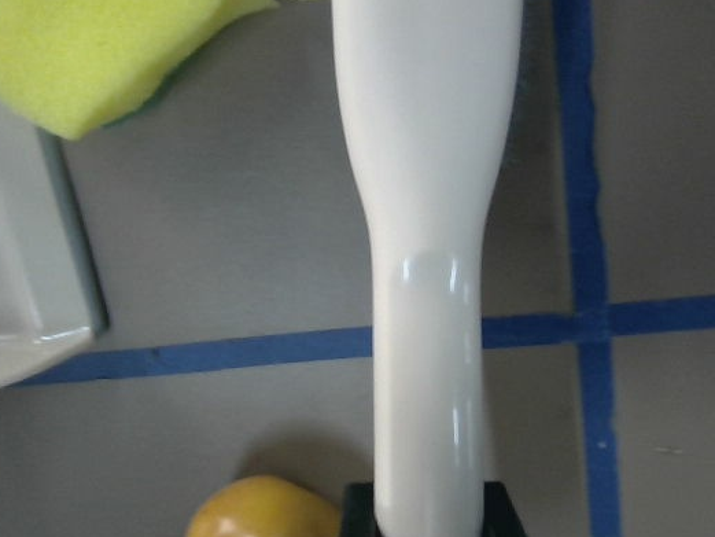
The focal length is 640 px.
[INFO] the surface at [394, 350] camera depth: 13.5 centimeters.
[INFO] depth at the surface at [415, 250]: 13.6 centimeters.
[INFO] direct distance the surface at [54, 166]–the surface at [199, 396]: 8.6 centimeters.
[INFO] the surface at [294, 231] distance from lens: 19.4 centimeters.
